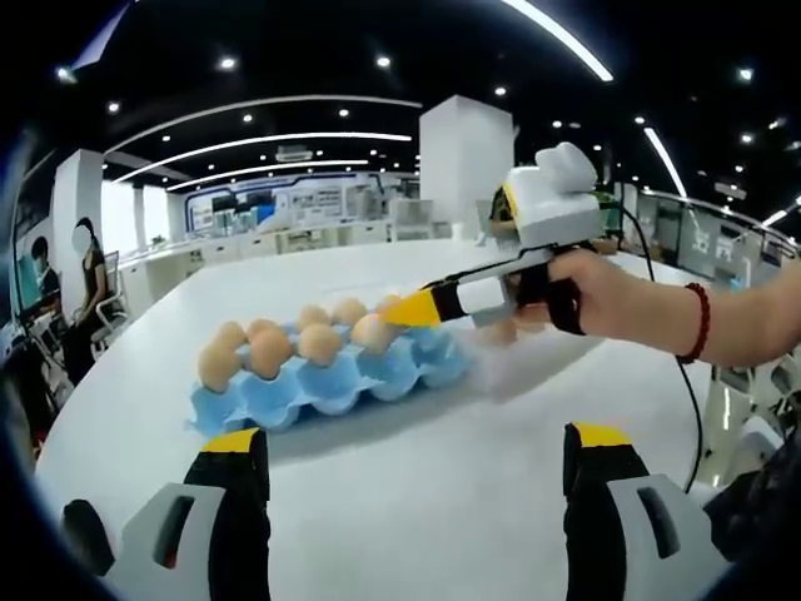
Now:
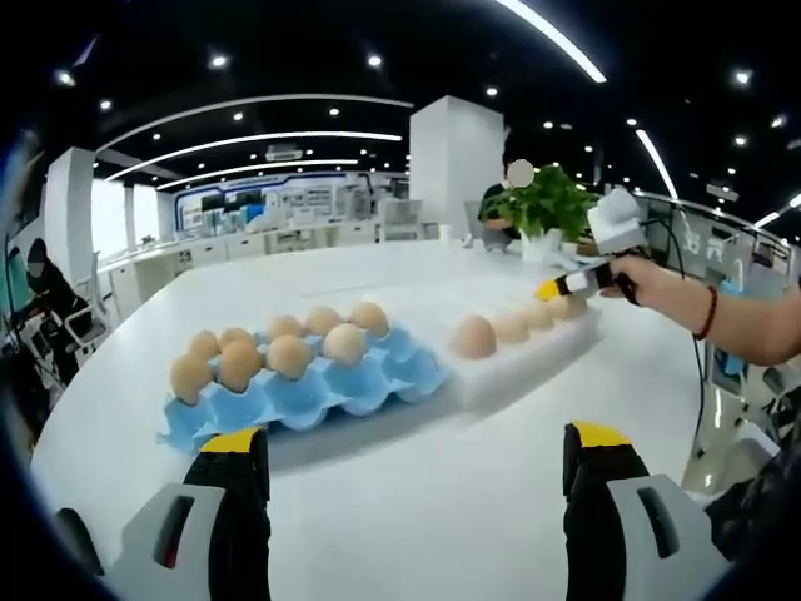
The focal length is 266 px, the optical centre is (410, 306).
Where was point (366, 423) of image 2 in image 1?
[392, 409]
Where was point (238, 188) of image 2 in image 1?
[248, 189]
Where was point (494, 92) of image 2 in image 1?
[503, 91]
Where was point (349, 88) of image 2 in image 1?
[358, 89]
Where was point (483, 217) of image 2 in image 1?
[495, 216]
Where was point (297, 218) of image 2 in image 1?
[308, 219]
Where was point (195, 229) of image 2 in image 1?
[206, 230]
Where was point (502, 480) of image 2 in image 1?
[526, 458]
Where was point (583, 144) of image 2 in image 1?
[592, 143]
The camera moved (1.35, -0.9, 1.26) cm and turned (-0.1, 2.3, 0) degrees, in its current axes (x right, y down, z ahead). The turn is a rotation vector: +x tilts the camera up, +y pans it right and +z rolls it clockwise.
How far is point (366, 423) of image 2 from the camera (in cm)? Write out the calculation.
Match in image 1: (392, 409)
Lens distortion: too large to triangulate
Estimated depth ≈ 19.3 cm
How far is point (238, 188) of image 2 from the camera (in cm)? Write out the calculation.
Match in image 1: (248, 189)
Lens distortion: too large to triangulate
Estimated depth ≈ 490.8 cm
